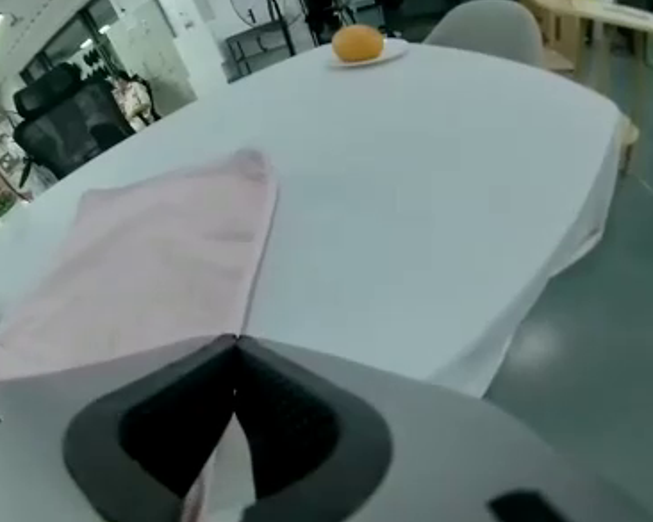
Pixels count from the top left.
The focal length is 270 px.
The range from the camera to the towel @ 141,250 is 21.2cm.
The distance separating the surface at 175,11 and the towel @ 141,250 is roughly 349.8cm.
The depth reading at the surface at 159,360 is 14.4cm.
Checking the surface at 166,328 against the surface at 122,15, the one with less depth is the surface at 166,328.
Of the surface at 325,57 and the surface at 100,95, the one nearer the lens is the surface at 325,57.
